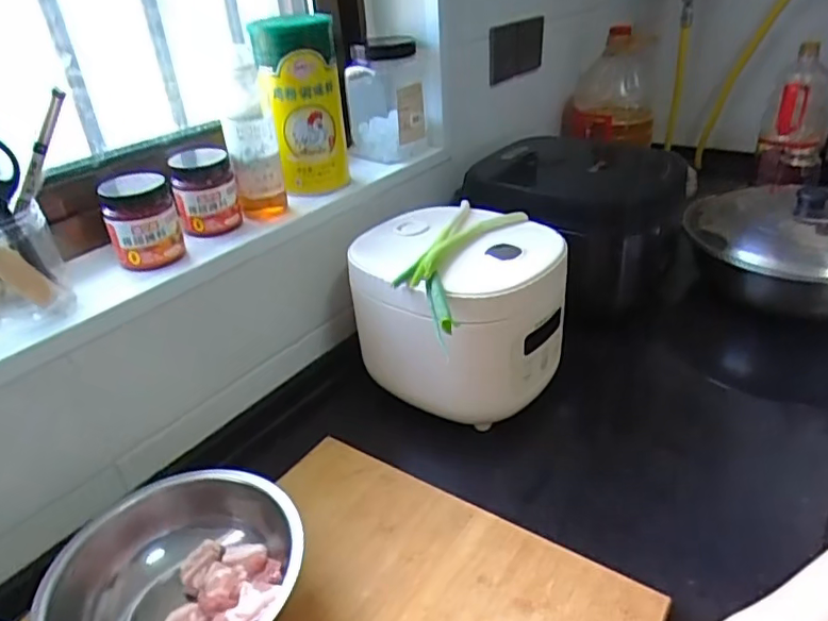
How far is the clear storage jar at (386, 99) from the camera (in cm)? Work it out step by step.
Endpoints: (384, 37), (388, 163)
True size ≈ 19.1 cm
Size in the image = sqrt((388 - 384)^2 + (163 - 37)^2) = 126 px
Focal length ≈ 600 px
Depth = focal length * true size / size in the image = 600 * 19.1 / 126 = 91.0 cm
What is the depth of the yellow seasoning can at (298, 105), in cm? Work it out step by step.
Endpoints: (288, 15), (310, 195)
True size ≈ 22.6 cm
Size in the image = sqrt((310 - 288)^2 + (195 - 15)^2) = 181 px
Depth = focal length * true size / size in the image = 600 * 22.6 / 181 = 74.9 cm
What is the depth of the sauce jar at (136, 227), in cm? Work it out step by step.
Endpoints: (127, 173), (156, 269)
True size ≈ 10.5 cm
Size in the image = sqrt((156 - 127)^2 + (269 - 173)^2) = 100 px
Depth = focal length * true size / size in the image = 600 * 10.5 / 100 = 63.0 cm
